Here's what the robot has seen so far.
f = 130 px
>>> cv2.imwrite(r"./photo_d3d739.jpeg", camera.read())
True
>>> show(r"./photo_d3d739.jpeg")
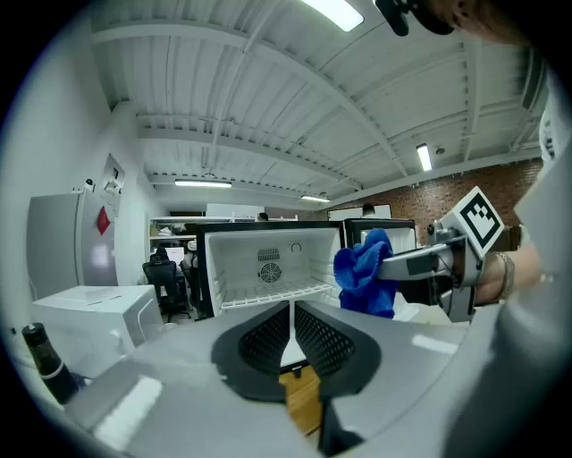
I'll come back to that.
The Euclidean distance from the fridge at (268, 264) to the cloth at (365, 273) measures 0.4 m.
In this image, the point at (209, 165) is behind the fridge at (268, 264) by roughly 1.9 m.
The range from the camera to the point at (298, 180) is 3.6 m.
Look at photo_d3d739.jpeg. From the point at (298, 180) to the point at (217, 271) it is 3.6 m.
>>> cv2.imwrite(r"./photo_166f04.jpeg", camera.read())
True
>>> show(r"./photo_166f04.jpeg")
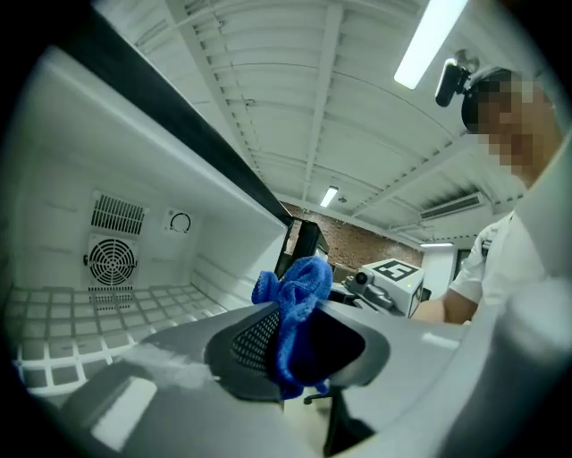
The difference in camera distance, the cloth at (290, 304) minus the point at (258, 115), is -1.6 m.
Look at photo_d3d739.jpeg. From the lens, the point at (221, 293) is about 0.3 m away.
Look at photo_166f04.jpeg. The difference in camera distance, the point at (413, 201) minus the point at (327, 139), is 0.5 m.
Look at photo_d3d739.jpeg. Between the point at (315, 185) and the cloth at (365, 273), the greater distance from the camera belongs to the point at (315, 185).
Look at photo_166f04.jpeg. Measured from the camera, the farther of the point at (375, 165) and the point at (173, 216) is the point at (375, 165).
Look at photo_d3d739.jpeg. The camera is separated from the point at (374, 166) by 2.8 m.
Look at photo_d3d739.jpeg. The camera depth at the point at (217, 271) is 0.3 m.
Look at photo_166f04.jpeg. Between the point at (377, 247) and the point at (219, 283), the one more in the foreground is the point at (219, 283).
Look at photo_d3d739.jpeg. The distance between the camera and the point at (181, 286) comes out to 2.0 m.
